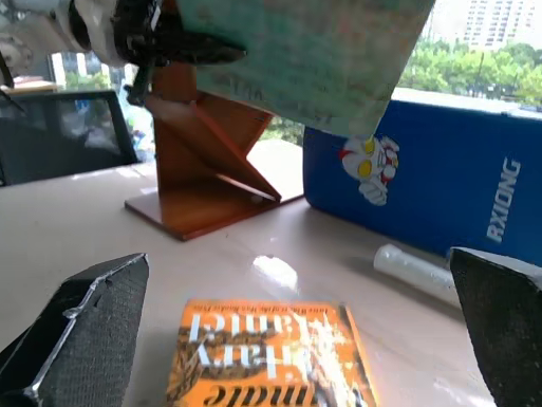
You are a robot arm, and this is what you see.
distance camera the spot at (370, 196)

53.2 cm

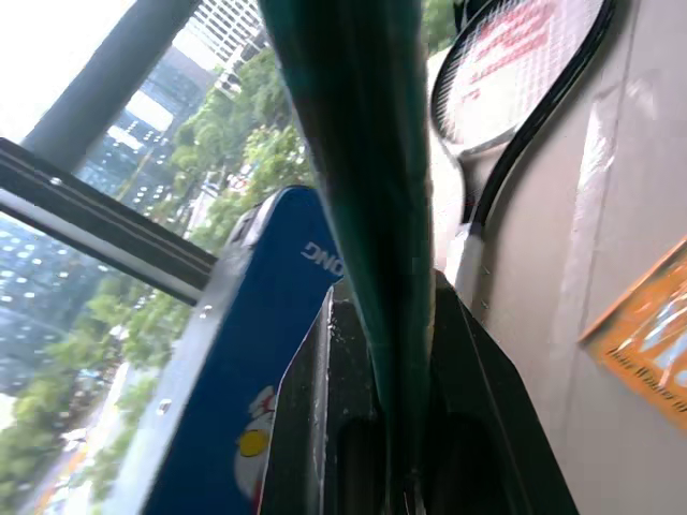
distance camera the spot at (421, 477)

6.5 cm

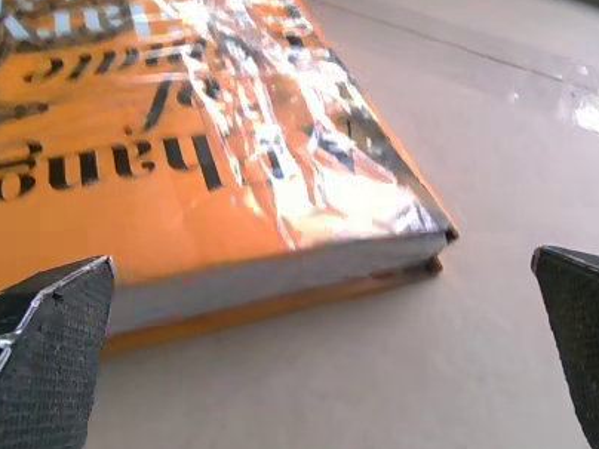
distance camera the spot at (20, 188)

15.1 cm

